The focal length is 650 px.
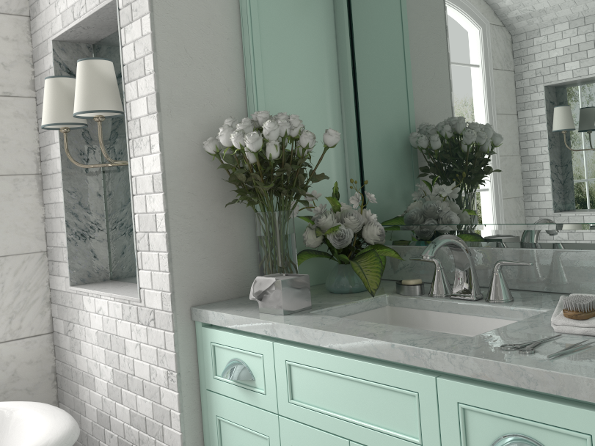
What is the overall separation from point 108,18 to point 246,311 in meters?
1.35

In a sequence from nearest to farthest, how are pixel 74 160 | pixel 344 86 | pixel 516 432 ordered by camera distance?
pixel 516 432
pixel 344 86
pixel 74 160

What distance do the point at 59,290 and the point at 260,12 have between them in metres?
1.60

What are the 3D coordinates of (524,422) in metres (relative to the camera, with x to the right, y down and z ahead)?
(0.44, 0.39, 1.26)

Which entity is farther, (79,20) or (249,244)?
(79,20)

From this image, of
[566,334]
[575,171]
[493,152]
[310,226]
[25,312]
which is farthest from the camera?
[25,312]

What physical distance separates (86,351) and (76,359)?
132mm

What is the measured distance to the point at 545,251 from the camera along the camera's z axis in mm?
1957

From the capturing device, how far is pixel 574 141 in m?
1.86

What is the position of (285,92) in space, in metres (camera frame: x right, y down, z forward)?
(-0.04, -0.49, 2.43)

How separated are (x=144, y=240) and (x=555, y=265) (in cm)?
137

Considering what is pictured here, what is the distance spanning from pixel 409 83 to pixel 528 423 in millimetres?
1403

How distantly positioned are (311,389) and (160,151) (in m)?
0.93

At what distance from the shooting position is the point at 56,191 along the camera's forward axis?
2978mm

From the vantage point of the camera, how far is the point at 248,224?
2.40m

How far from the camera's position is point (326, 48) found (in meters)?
2.56

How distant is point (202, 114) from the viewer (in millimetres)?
2278

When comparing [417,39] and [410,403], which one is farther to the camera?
[417,39]

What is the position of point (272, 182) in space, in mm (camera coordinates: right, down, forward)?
(-78, -129, 2053)

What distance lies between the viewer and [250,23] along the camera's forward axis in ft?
7.67

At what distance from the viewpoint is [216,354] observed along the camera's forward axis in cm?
216

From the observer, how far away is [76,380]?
2959 mm

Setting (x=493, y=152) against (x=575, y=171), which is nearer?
(x=575, y=171)
